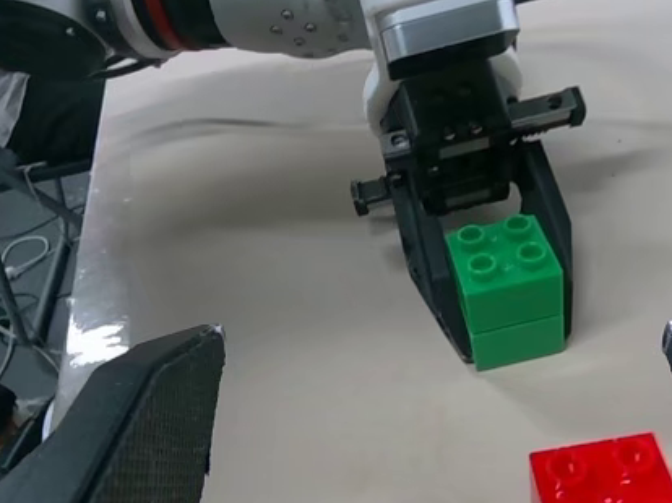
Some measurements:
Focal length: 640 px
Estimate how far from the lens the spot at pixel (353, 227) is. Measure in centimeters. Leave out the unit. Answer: 28.2
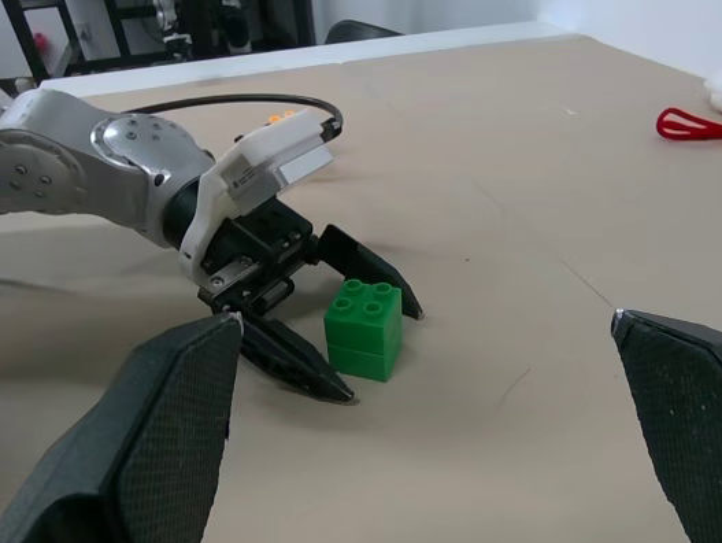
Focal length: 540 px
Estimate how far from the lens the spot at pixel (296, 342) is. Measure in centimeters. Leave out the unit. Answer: 26.6
